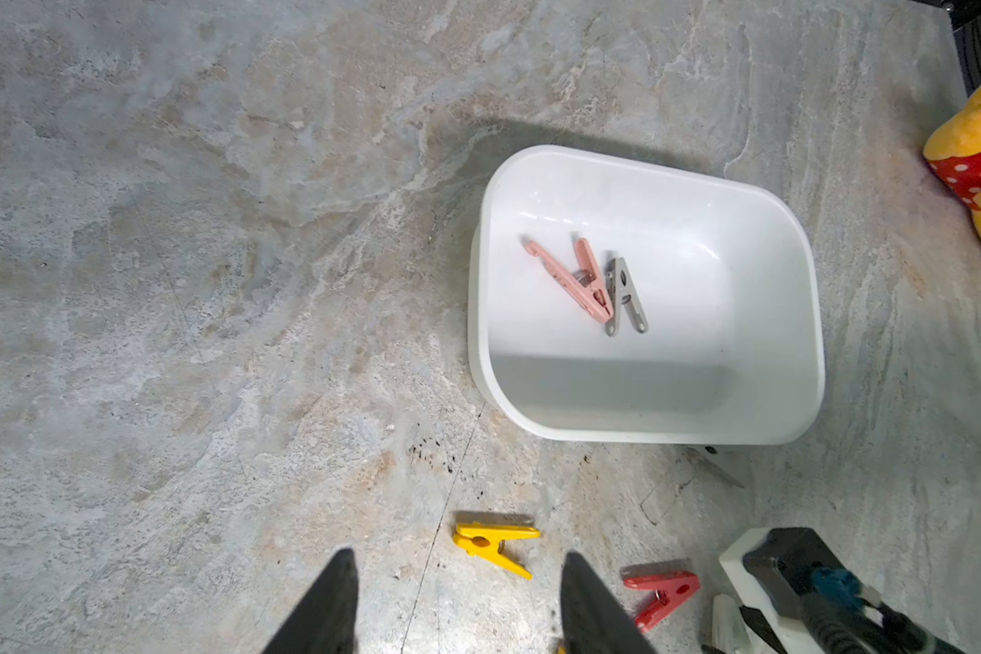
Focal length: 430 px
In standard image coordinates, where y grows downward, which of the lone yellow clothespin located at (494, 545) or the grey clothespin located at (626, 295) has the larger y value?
The lone yellow clothespin

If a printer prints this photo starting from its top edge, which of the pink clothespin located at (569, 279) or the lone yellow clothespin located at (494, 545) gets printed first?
The pink clothespin

